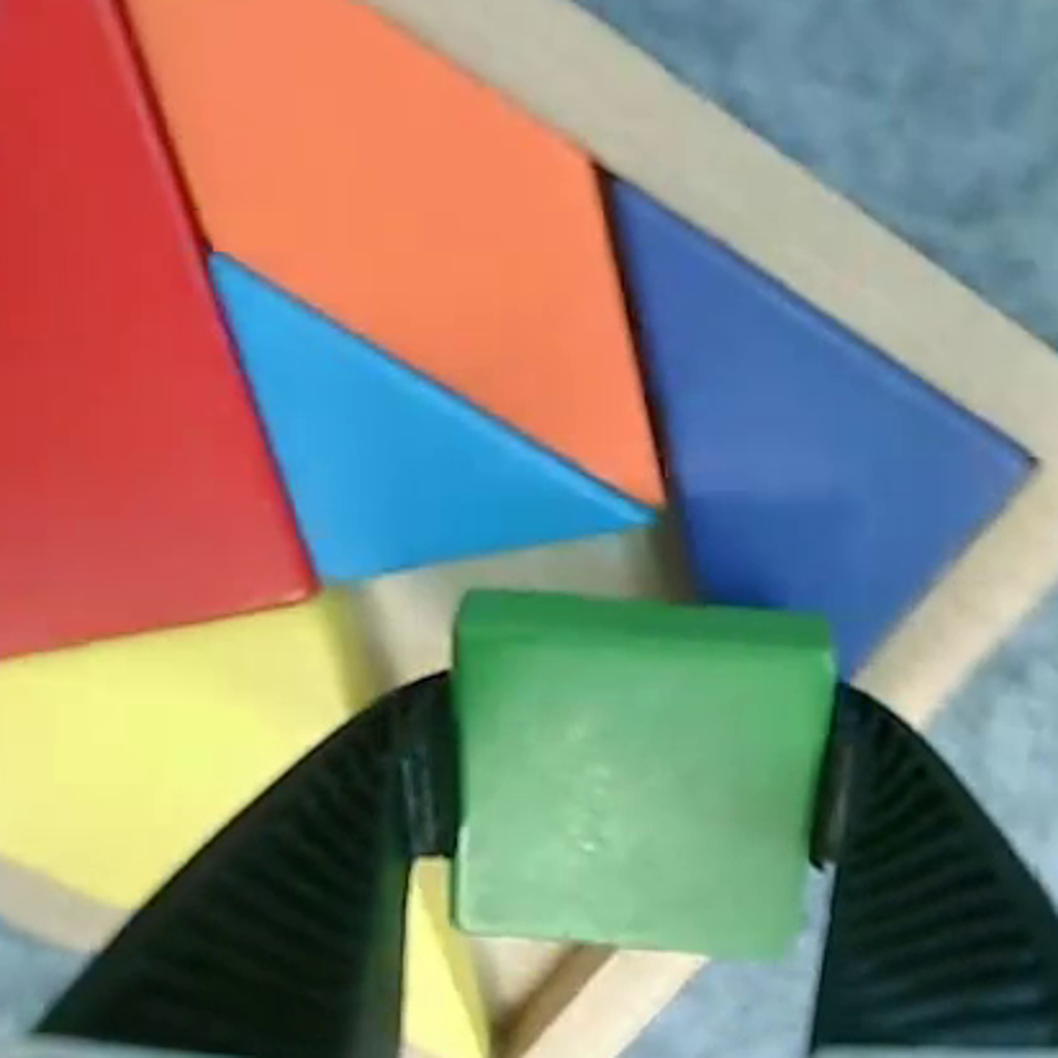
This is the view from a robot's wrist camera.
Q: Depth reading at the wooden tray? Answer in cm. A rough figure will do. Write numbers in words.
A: twelve centimetres
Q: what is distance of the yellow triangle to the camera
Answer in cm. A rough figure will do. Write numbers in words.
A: thirteen centimetres
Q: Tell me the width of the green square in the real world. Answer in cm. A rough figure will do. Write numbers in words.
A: three centimetres
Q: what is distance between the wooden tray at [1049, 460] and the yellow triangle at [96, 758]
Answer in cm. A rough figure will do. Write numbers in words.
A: eleven centimetres
